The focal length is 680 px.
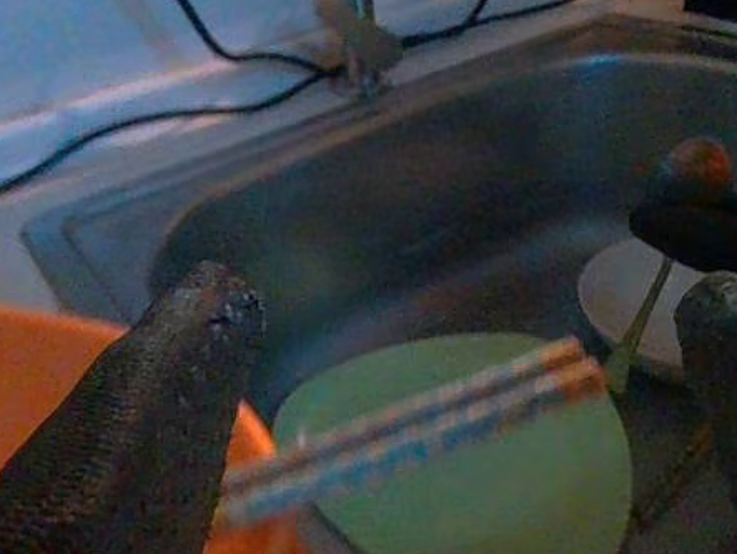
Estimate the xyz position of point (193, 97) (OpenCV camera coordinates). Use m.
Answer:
(-0.118, -0.123, 0.474)

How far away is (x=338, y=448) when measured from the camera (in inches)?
5.65

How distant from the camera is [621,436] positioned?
41.9 centimetres

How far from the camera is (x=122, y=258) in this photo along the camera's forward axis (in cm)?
36.0

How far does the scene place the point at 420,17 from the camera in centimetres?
57.5

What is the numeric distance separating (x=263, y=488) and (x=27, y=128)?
363mm

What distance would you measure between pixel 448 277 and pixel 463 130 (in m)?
0.12

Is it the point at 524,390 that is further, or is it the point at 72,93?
the point at 72,93

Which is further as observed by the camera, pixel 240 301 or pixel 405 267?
pixel 405 267

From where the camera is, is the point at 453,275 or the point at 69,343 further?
the point at 453,275

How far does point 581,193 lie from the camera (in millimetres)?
573

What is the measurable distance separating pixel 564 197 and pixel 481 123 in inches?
4.34

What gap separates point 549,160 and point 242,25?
0.26 meters

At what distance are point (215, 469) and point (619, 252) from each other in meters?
0.52

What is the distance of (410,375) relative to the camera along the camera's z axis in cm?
47.4

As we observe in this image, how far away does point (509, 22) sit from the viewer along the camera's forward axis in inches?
24.04

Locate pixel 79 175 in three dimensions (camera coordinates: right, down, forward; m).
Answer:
(-0.178, -0.063, 0.434)

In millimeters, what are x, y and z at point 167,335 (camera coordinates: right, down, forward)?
(-23, 7, 82)

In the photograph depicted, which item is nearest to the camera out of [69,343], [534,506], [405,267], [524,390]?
[524,390]

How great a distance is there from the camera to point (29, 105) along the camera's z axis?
1.410 feet

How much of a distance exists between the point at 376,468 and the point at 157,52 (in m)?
0.40

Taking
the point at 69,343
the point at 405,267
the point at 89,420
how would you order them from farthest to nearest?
the point at 405,267, the point at 69,343, the point at 89,420

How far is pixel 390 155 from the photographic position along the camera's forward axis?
0.48 metres
